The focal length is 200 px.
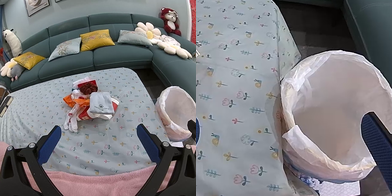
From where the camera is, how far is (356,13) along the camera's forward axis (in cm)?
81.2

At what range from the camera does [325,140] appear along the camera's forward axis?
0.558 m

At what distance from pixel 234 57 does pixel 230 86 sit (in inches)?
2.82

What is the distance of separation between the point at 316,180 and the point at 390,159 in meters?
0.487

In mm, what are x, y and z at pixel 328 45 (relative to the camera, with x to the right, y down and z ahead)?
(208, -300, 1137)

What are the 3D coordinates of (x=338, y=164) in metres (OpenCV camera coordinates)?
(0.068, 0.104, 0.296)

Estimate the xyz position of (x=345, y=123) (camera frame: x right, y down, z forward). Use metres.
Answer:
(0.140, 0.074, 0.538)

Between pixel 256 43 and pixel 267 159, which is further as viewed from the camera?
pixel 256 43

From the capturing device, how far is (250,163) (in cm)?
29.8

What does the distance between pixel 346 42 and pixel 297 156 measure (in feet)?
3.377

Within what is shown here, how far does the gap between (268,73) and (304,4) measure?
1.073m

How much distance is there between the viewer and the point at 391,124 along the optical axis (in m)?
0.383

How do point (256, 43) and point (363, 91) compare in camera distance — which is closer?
point (256, 43)

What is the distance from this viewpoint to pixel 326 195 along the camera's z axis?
526mm

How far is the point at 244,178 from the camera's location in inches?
11.17

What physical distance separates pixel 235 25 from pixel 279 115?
250mm

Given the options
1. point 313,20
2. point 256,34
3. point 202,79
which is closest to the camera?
point 202,79

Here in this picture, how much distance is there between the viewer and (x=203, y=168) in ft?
0.903

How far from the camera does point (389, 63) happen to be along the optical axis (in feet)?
2.058

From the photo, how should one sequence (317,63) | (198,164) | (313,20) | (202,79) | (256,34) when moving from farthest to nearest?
(313,20)
(256,34)
(317,63)
(202,79)
(198,164)

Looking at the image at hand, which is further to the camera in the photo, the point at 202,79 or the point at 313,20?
the point at 313,20

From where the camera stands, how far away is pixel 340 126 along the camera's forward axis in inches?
21.52

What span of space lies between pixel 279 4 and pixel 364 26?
680mm
